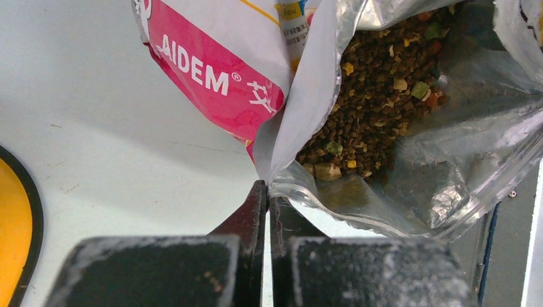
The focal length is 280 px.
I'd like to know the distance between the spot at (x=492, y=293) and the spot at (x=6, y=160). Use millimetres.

about 575mm

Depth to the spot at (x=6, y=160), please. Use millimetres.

about 267mm

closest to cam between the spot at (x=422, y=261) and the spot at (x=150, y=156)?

the spot at (x=422, y=261)

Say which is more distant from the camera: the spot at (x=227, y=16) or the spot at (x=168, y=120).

the spot at (x=168, y=120)

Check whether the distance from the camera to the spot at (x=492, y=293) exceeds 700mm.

no

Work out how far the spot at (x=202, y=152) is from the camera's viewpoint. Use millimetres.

about 307mm

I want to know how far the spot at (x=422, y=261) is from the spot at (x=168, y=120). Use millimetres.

about 308mm

